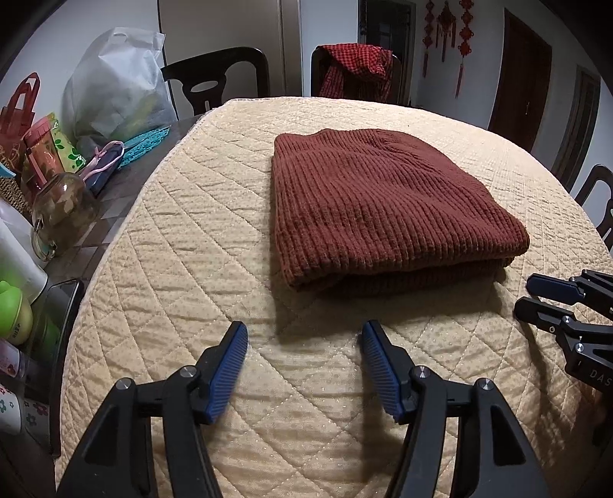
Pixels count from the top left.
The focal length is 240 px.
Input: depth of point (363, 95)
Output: Depth: 78.2 centimetres.
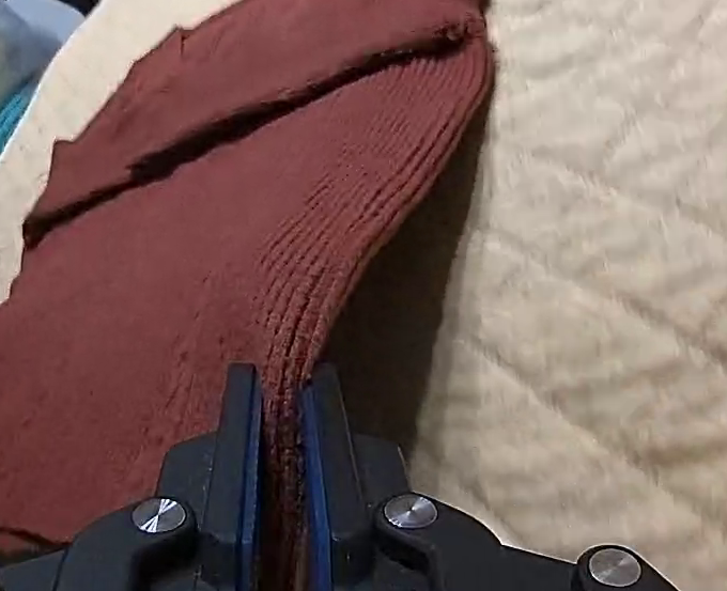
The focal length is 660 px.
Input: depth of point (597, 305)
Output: Depth: 17.5 centimetres.
